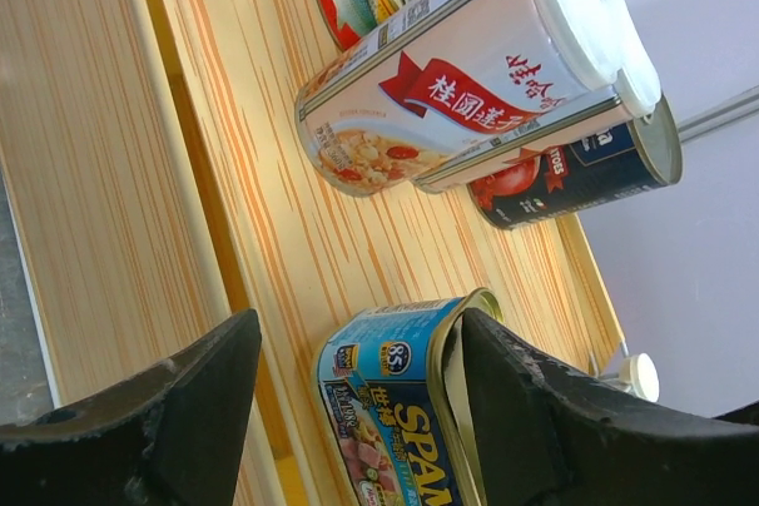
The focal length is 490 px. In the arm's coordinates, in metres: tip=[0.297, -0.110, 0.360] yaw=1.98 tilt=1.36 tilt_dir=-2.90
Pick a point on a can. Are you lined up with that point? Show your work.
Can: at (629, 159)
Going straight down, the gripper lands at: (292, 343)
Gap right in the picture ≈ 0.154 m
Gap up in the picture ≈ 0.108 m
Picture right, in the arm's axes = (cos(yaw), sin(yaw)) = (cos(1.98), sin(1.98)) = (-0.398, 0.917)
Picture up, in the arm's axes = (-sin(yaw), cos(yaw)) = (-0.917, -0.398)
Move = gap right × picture right + gap up × picture up = 0.154 × (-0.398, 0.917) + 0.108 × (-0.917, -0.398) = (-0.160, 0.098) m
Goal = tip + move = (0.297, -0.110) + (-0.160, 0.098) = (0.137, -0.012) m
Length of the move = √((-0.160)² + 0.098²) = 0.188 m
Lined up (within 0.02 m)? 0.188 ≥ 0.02, so no
